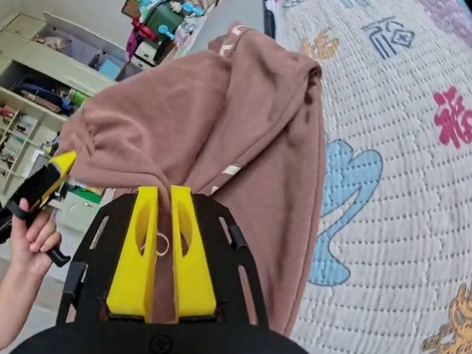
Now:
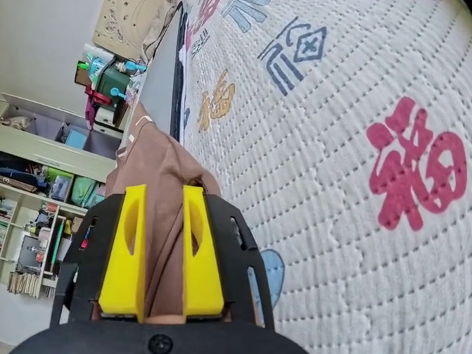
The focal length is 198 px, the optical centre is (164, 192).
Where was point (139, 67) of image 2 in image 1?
[196, 11]
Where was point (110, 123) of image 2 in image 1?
[150, 59]
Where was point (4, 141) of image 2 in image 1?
[36, 59]
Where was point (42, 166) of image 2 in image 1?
[70, 89]
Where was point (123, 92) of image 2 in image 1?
[172, 31]
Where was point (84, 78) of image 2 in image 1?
[133, 9]
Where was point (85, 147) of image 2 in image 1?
[117, 78]
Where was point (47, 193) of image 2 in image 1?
[70, 116]
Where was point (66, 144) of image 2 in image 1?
[98, 72]
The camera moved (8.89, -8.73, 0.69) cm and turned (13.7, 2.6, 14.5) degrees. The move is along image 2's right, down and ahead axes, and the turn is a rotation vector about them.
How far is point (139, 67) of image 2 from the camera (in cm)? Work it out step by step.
Match in image 1: (196, 11)
Lens distortion: too large to triangulate
Depth ≈ 150.5 cm
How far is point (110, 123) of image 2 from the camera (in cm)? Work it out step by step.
Match in image 1: (150, 59)
Lens distortion: too large to triangulate
Depth ≈ 225.5 cm
